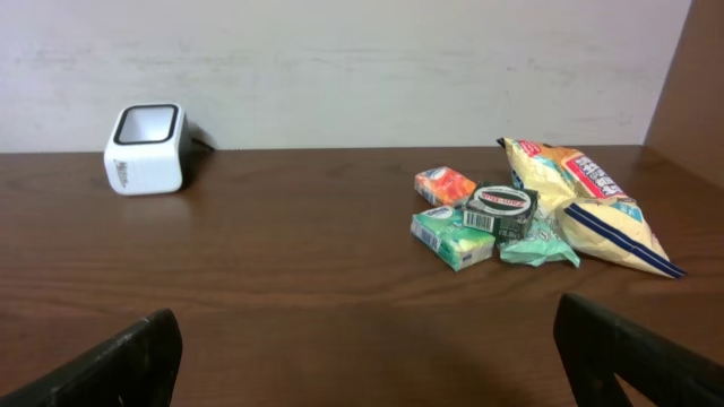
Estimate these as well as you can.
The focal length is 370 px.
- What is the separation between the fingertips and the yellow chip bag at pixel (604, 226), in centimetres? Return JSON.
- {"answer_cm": 33.7}
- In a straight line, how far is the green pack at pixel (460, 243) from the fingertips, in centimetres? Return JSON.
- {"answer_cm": 28.0}
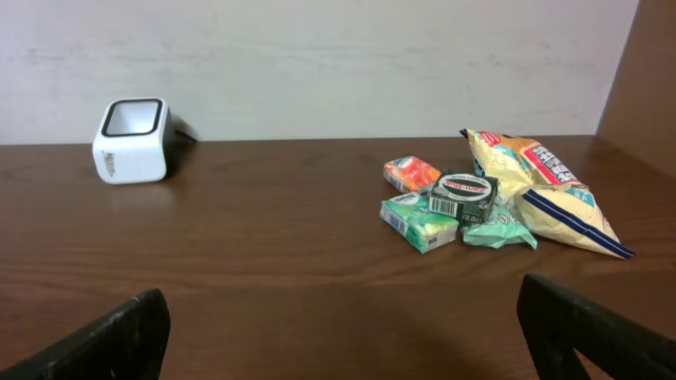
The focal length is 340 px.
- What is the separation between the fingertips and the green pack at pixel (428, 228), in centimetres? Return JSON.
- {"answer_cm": 28.0}
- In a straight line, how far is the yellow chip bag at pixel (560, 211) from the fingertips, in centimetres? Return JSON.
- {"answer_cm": 33.6}
